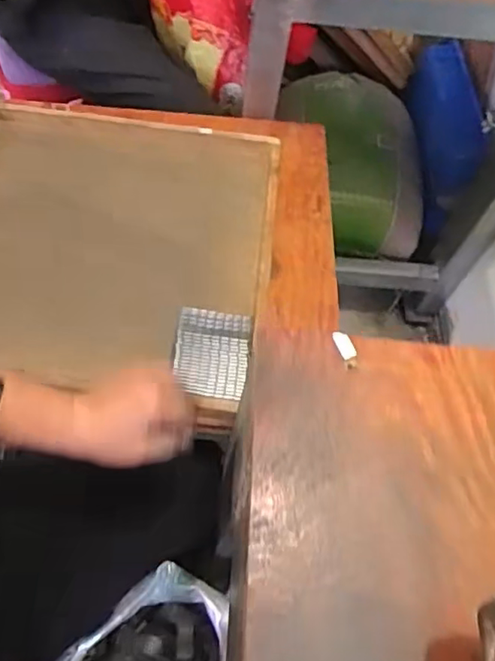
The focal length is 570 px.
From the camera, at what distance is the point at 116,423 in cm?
44.6

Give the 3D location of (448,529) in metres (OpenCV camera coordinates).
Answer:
(0.119, 0.118, 0.351)

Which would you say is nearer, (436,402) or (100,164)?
(436,402)

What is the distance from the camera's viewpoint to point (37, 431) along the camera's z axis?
0.421 meters

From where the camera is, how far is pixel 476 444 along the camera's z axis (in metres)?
0.376

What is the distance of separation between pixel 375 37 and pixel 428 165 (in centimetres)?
36.8

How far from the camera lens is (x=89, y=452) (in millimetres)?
437

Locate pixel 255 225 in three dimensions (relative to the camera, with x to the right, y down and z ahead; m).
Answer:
(0.009, -0.129, 0.692)

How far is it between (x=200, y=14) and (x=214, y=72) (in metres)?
0.091

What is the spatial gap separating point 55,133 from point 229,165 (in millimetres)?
237

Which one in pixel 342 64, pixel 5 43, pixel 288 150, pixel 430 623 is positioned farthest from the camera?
pixel 342 64

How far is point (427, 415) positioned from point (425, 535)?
0.075 m

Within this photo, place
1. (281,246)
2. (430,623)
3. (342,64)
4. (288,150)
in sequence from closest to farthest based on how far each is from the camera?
(430,623) → (281,246) → (288,150) → (342,64)

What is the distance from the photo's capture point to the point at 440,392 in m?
0.389

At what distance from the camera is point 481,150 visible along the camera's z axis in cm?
112.5

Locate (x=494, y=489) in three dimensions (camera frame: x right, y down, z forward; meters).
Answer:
(0.152, 0.098, 0.365)

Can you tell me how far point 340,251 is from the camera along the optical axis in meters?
1.256

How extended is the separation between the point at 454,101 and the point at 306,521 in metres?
1.058

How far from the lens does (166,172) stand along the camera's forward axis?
0.731 meters

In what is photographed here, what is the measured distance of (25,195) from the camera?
2.250 ft

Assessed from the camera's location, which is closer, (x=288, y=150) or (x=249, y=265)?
(x=249, y=265)

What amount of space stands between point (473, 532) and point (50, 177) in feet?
2.005

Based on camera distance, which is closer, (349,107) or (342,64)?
(349,107)
